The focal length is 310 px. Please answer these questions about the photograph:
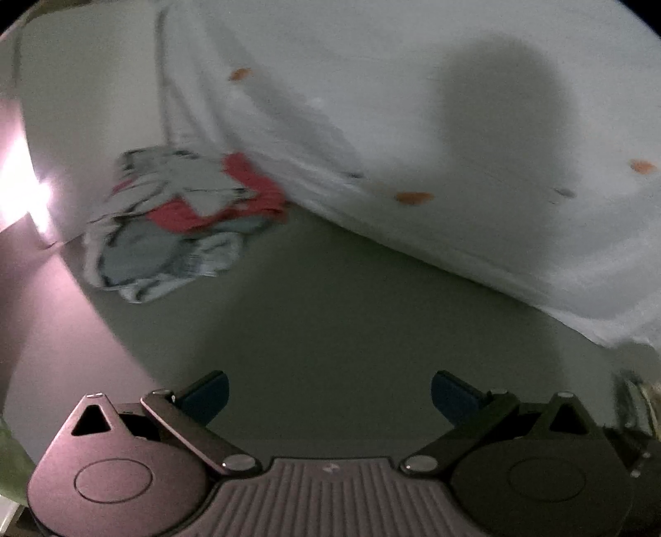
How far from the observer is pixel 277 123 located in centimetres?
55.6

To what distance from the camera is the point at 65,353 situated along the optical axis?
0.344 metres

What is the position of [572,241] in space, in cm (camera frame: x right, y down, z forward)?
(46.5, -10.5, 45.2)

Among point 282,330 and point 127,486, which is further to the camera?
point 282,330

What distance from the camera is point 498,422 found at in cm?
7.4

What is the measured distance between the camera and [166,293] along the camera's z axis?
467 millimetres

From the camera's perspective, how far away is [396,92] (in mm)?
439

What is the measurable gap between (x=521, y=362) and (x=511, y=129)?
427 millimetres

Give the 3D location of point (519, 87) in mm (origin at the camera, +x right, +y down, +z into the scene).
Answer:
(311, -342, 348)

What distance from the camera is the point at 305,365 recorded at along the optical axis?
1.434 ft

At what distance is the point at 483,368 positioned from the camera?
1.585ft

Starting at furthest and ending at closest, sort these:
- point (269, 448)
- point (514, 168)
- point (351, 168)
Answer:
point (351, 168) > point (514, 168) > point (269, 448)

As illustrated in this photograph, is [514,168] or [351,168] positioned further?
[351,168]

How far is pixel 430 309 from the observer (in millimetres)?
561

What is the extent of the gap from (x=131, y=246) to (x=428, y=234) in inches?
21.09

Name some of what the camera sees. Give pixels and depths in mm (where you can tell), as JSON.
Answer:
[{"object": "bright light", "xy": [21, 194]}, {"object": "grey bench", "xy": [351, 331], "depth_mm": 495}]

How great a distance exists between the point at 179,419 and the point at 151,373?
360mm

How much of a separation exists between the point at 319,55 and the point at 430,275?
1.635 ft
